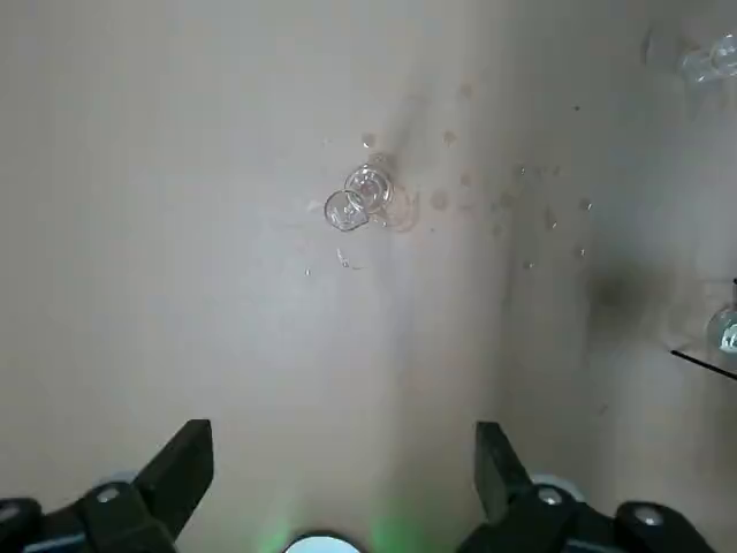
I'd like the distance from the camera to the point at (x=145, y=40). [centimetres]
52.3
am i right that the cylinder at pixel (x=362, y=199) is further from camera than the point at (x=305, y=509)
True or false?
False
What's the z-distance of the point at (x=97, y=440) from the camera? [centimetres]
67.8
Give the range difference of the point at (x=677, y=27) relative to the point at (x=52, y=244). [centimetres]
-10.9
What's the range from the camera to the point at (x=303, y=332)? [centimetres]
61.1
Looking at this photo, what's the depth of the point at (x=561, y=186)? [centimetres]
54.1
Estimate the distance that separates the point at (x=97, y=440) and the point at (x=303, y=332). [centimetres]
37.6
